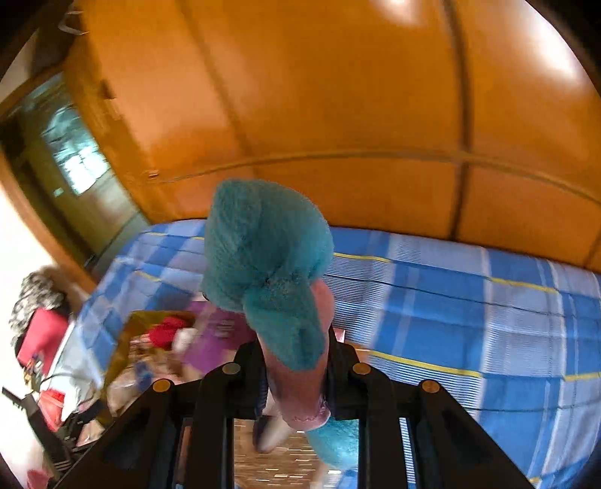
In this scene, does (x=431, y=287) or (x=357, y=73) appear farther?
(x=431, y=287)

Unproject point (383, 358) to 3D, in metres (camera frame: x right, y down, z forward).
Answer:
(0.113, 0.125, 0.266)

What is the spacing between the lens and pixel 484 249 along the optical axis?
0.32 m

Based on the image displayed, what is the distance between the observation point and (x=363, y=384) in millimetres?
69

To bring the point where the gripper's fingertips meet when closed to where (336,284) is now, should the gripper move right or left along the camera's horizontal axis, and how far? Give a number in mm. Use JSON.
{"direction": "right", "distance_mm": 64}

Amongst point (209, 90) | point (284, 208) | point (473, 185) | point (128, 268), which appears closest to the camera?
point (284, 208)

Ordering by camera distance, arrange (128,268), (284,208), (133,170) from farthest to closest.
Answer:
(133,170)
(128,268)
(284,208)

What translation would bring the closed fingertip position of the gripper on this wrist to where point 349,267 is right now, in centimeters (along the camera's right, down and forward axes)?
(8.8, -2.8, 25.0)

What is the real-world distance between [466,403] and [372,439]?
27.5 centimetres

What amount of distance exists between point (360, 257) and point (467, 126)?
0.920 ft

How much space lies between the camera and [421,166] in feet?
0.97

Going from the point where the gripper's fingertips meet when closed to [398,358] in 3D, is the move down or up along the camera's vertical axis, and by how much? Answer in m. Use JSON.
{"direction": "down", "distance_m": 0.088}

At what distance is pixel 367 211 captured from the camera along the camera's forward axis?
0.41 metres

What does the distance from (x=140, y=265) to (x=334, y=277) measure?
0.62 meters

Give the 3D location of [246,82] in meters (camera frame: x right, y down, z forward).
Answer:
(-0.082, -0.296, 0.290)

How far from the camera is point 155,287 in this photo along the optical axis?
20.53 inches

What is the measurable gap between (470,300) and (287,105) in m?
0.41

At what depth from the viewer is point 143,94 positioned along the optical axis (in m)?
0.35

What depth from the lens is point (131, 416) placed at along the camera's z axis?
0.148 feet

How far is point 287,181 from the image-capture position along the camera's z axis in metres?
0.44

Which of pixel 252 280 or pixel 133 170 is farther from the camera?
pixel 133 170

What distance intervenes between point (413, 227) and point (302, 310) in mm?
392

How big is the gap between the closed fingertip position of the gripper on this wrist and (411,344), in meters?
0.22

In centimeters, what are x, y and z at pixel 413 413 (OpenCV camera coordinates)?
(4.0, 5.1, 5.9)

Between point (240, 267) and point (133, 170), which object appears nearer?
point (240, 267)

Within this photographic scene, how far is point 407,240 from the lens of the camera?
38.0cm

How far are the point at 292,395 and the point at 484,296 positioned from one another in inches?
13.77
